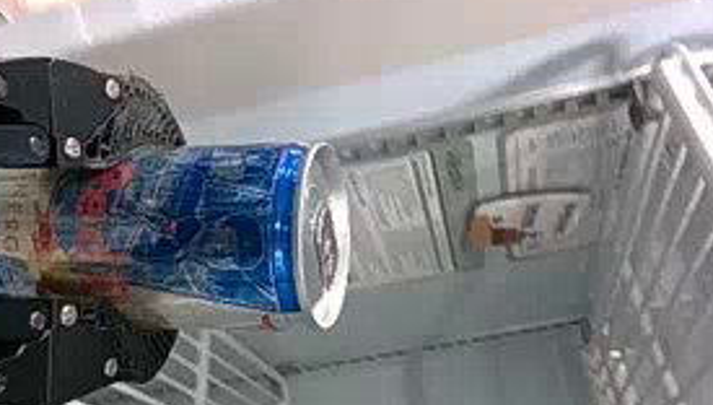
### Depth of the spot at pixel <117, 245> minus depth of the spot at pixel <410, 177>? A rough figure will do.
-16cm

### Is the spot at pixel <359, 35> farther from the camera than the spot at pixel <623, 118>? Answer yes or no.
no

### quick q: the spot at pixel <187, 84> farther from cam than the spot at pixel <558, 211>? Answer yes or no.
no

